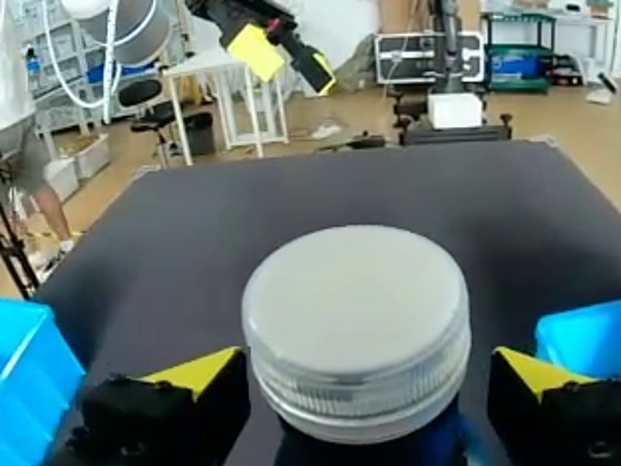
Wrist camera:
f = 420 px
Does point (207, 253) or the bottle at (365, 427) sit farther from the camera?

Point (207, 253).

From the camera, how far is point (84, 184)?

Point (84, 184) sits about 278.4 centimeters away.

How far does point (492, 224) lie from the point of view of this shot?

Depth: 41.9 centimeters.

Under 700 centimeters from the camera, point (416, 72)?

Yep.

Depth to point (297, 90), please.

390.6 centimeters.

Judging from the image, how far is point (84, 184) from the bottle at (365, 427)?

322.1 centimeters or so.

